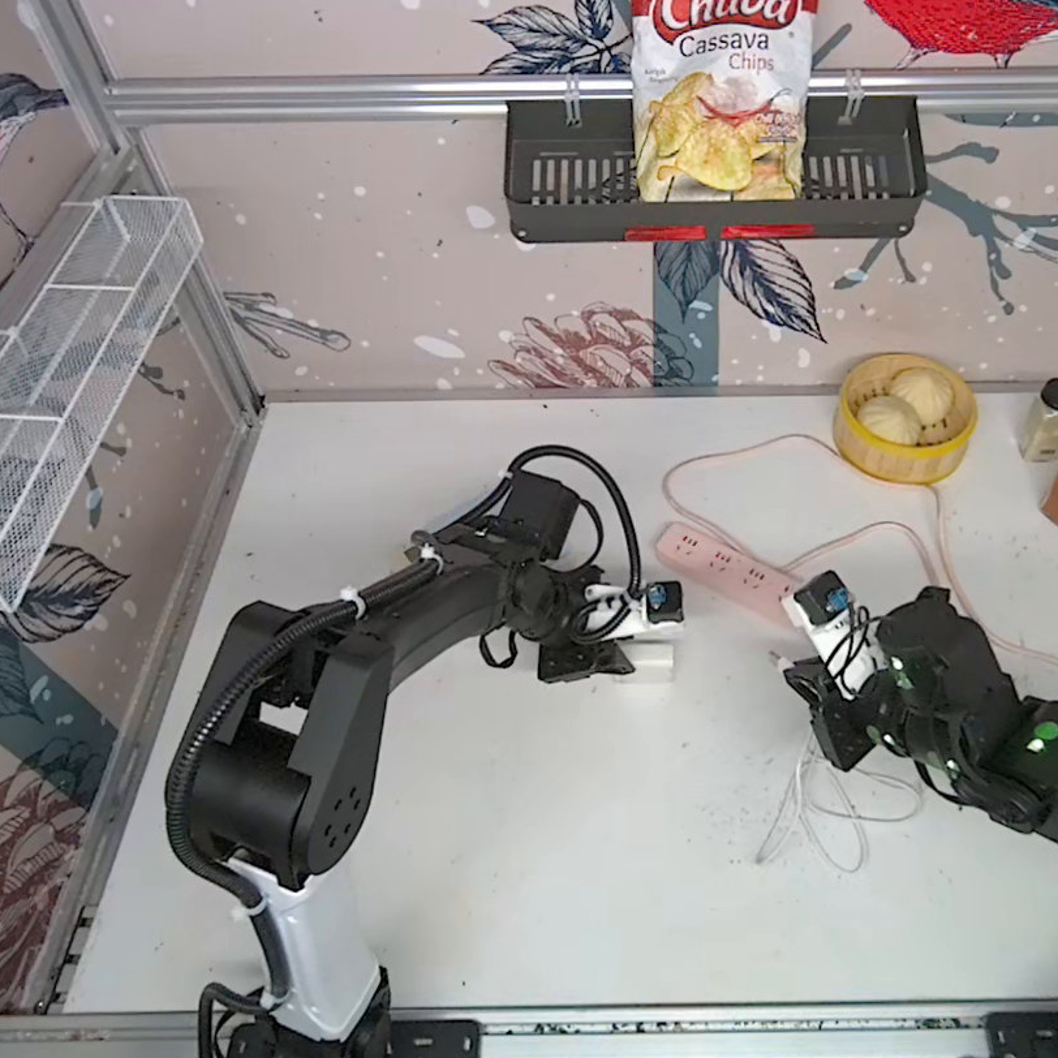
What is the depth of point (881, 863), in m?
0.86
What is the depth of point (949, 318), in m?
1.23
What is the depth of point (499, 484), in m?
0.81
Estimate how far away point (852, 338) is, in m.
1.24
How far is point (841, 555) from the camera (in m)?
1.07
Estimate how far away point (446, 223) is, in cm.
110.2
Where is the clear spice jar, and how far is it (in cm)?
(1045, 438), 112.0 cm
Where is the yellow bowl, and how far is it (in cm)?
(908, 420), 111.6 cm
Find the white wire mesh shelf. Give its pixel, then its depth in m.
(3, 472), 0.745 m
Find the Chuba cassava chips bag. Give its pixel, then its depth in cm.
(722, 12), 86.3 cm
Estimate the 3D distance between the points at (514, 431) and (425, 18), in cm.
50.6
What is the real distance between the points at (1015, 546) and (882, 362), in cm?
28.2
